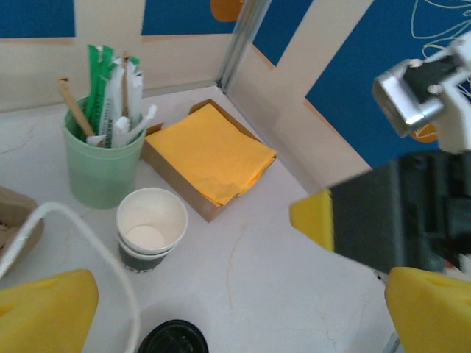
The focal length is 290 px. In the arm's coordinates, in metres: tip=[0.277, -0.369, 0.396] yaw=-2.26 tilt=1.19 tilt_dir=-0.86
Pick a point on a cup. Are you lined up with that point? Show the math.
Cup: pixel (101, 173)
Going straight down, the gripper lands: below the picture
Offset right in the picture ≈ -0.098 m
Offset up in the picture ≈ 0.232 m
Picture right, in the arm's axes = (cos(yaw), sin(yaw)) = (cos(-2.26), sin(-2.26)) = (-0.636, -0.772)
Picture up, in the arm's axes = (-sin(yaw), cos(yaw)) = (0.772, -0.636)
Move = offset right × picture right + offset up × picture up = -0.098 × (-0.636, -0.772) + 0.232 × (0.772, -0.636) = (0.241, -0.072) m
New position = tip + move = (0.277, -0.369) + (0.241, -0.072) = (0.518, -0.441) m
Distance to move = √(0.241² + (-0.072)²) = 0.252 m
Lined up (within 0.02 m)? 0.252 ≥ 0.02, so no
